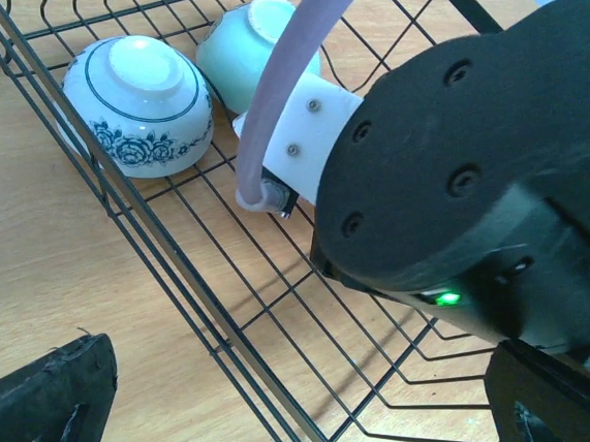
The distance from the camera to pixel (530, 319) comes out to 8.5 centimetres.
The z-distance from the camera to pixel (387, 305) is 35.7 centimetres.
The segment joining pixel (96, 421) and pixel (496, 43) has a length of 11.3 centimetres.
Measured in 3D, the distance from pixel (186, 195) to pixel (52, 421) is 26.5 centimetres.
The additional distance from the camera to pixel (186, 195), beyond pixel (52, 421), is 25.6 centimetres.
